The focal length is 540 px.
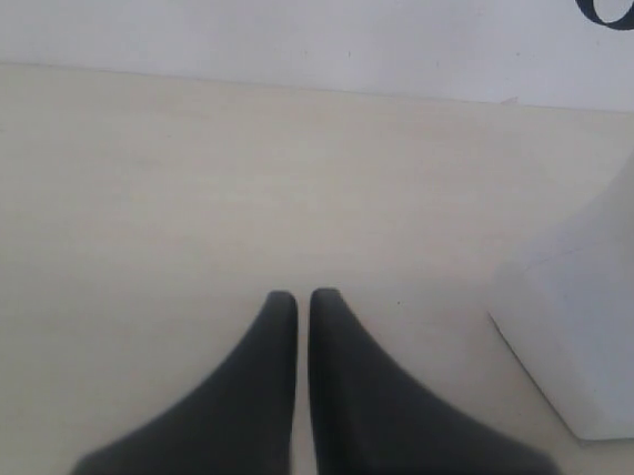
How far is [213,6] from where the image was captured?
0.564 m

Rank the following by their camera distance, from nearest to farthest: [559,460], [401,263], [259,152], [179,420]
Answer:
[179,420]
[559,460]
[401,263]
[259,152]

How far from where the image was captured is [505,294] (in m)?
0.316

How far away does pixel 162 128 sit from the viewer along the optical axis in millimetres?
470

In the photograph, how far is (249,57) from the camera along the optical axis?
0.600 metres

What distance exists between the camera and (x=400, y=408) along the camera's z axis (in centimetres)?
7.2

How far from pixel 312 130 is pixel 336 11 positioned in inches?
6.43

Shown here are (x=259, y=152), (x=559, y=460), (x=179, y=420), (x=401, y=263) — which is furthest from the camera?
(x=259, y=152)

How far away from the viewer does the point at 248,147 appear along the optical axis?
46.2cm

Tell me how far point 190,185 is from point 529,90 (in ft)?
1.514

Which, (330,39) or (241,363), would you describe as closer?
(241,363)

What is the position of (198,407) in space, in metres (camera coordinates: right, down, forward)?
(-0.015, 0.021, 0.070)

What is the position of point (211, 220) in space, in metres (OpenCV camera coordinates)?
(-0.071, -0.012, 0.366)

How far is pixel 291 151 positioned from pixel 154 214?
0.481 ft

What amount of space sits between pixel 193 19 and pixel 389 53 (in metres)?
0.220

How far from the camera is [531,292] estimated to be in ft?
0.969

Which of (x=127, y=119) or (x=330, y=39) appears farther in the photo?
(x=330, y=39)

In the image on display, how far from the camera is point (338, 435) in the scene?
0.217 ft

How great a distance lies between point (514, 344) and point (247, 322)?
14.3cm

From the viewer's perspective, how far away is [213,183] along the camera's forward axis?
1.329 ft

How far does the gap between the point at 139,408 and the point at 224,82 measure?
1.361 feet

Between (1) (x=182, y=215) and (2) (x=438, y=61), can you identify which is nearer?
(1) (x=182, y=215)

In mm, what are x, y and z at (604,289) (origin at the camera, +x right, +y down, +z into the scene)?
(138, 24, 269)
